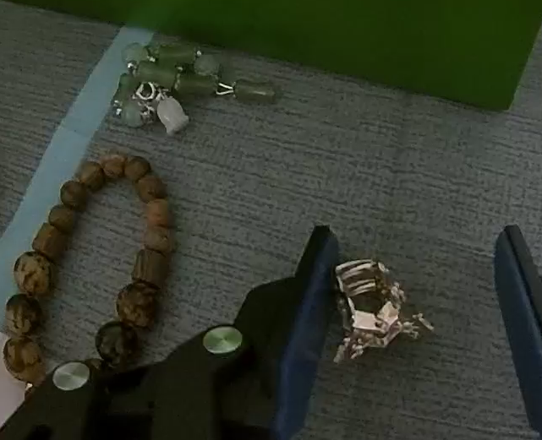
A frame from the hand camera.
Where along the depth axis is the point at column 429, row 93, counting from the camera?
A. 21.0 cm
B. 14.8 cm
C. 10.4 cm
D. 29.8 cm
B
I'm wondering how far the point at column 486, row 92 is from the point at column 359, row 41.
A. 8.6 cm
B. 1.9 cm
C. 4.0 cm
C
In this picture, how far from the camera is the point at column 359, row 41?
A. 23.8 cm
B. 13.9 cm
B
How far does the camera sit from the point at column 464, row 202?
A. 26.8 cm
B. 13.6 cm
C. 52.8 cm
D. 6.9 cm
B
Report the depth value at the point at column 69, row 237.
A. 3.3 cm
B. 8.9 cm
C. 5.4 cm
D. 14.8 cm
D
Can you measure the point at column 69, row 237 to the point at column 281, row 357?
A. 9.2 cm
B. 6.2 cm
A
